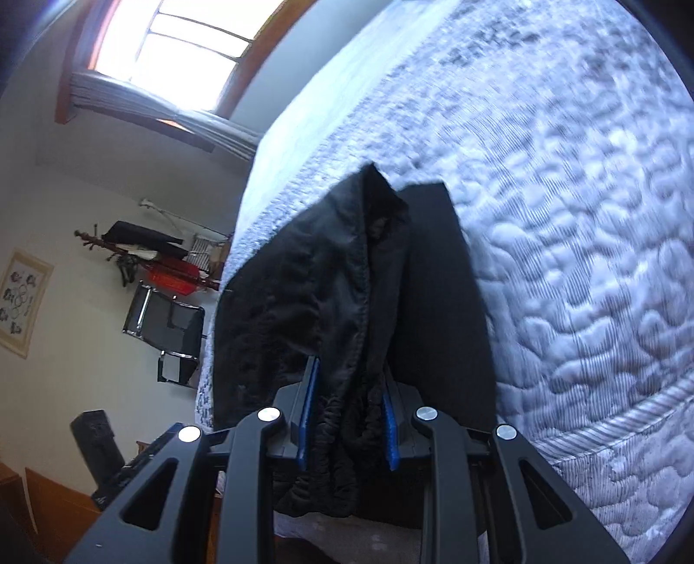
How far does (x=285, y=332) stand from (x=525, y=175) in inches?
7.55

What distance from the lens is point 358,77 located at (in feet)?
1.869

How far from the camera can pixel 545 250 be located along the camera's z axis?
12.3 cm

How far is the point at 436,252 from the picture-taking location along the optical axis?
14.2cm

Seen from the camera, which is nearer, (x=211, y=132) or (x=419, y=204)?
(x=419, y=204)

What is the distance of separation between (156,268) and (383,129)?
7.499 feet

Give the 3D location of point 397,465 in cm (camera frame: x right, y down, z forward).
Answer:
(1.4, 4.8, 6.3)

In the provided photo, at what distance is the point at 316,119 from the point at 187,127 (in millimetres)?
1602

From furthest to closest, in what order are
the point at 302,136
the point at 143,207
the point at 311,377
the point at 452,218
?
the point at 143,207 → the point at 302,136 → the point at 452,218 → the point at 311,377

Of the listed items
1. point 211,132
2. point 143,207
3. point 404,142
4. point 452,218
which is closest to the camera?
point 452,218

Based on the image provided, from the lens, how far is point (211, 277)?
2284 millimetres

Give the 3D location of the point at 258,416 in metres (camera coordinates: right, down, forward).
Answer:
(-0.028, 0.039, 0.076)

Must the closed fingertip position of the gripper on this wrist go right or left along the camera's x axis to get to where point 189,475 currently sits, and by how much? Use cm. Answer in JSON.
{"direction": "left", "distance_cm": 4.1}

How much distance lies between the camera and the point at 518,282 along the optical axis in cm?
13.4

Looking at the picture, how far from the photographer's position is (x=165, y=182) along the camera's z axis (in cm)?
203.7

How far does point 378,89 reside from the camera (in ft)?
1.400

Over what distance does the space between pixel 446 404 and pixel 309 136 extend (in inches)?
32.42

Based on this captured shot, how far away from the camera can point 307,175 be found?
0.553 metres

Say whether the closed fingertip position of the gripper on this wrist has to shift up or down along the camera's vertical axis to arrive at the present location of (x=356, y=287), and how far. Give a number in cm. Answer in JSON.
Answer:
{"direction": "up", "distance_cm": 4.0}

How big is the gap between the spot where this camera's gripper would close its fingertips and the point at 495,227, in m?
0.130

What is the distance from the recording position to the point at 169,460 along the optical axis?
5.2cm

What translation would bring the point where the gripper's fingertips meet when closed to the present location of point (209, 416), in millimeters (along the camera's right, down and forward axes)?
(-337, 259, 412)

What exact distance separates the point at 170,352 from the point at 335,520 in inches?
69.06

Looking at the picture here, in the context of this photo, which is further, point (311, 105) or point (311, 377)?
point (311, 105)

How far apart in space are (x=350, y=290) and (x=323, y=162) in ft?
1.560

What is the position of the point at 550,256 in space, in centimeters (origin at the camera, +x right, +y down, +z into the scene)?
(11.7, -2.3, 11.9)
